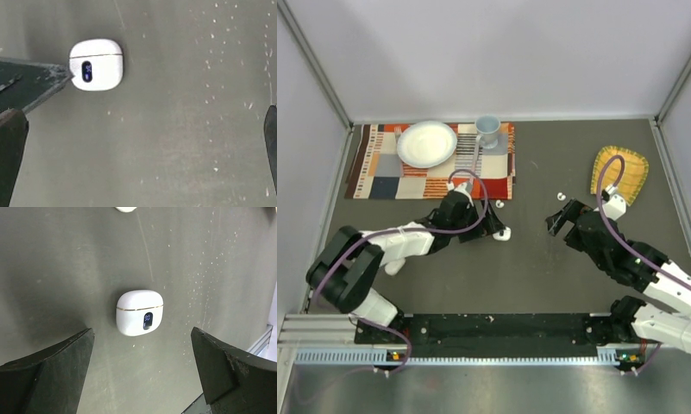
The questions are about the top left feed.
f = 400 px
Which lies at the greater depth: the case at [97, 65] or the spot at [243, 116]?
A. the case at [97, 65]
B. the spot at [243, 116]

A.

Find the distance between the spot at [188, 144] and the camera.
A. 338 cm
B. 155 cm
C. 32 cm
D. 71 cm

C.

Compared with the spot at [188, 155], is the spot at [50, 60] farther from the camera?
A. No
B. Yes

B.

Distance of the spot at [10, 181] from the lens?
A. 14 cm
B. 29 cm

A.

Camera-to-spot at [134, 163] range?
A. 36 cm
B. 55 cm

A.

